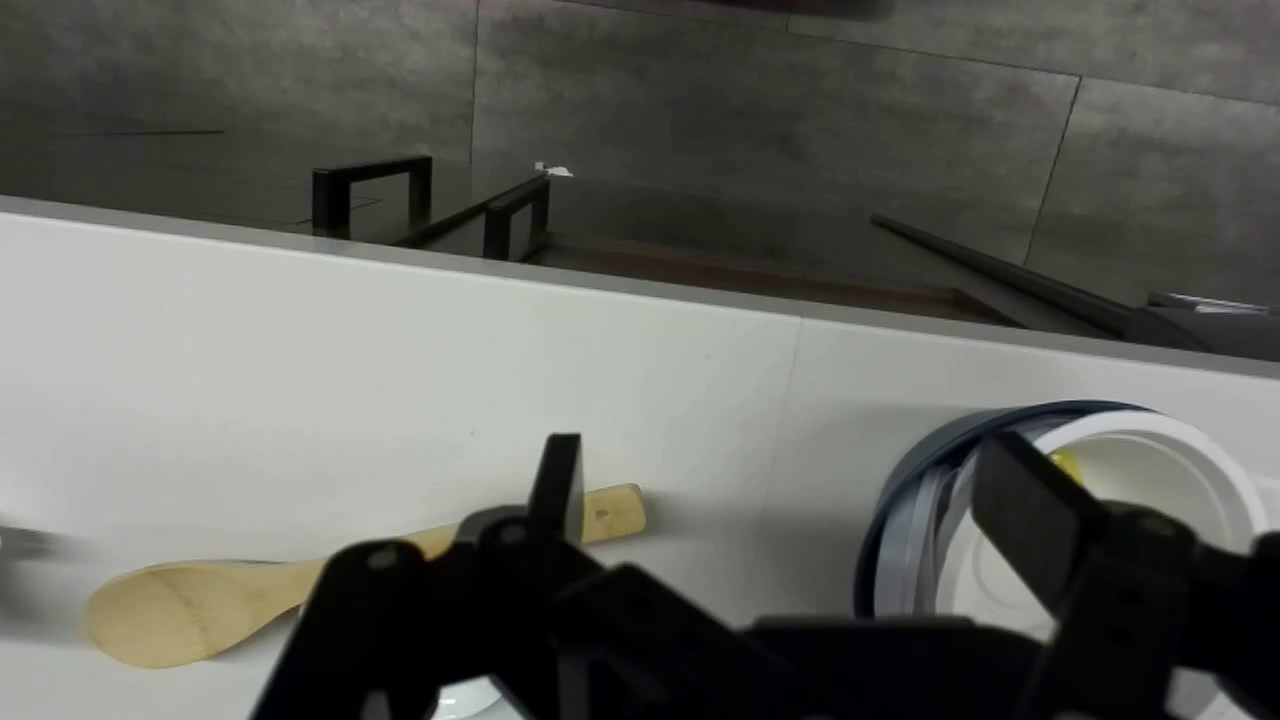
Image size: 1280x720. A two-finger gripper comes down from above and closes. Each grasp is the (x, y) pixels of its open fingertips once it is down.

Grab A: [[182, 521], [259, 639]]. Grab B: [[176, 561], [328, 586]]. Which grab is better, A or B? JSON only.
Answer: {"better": "A", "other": "finger_hits_object"}

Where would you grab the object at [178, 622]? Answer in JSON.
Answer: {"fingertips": [[188, 521], [255, 643]]}

